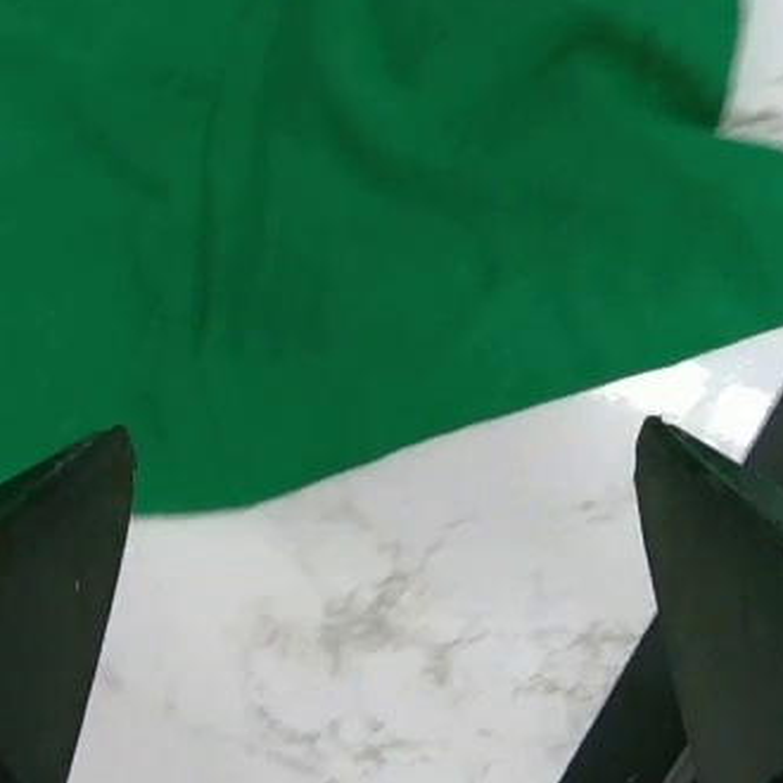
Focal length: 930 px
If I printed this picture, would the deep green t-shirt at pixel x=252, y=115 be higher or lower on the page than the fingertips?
higher
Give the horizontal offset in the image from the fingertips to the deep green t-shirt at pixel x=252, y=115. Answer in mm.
left: 33 mm
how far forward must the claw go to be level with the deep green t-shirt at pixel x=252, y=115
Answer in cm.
11.3 cm
